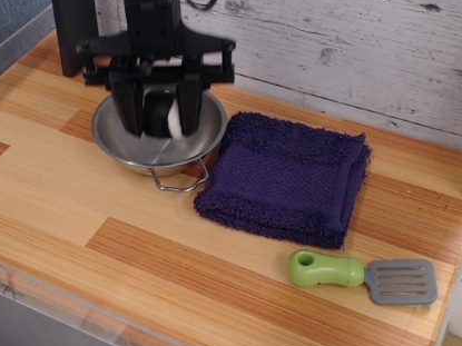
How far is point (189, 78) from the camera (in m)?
0.434
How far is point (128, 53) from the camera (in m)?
0.429
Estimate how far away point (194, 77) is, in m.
0.434
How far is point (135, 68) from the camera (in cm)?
44.8
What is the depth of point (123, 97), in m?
0.448
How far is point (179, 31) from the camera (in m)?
0.445
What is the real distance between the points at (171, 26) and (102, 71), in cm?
6.1
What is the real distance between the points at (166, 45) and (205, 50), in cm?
2.5
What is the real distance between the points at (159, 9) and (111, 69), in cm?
5.7
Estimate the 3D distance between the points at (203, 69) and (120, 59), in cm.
5.4
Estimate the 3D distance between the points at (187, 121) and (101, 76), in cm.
6.5
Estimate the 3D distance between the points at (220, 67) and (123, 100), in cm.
6.8
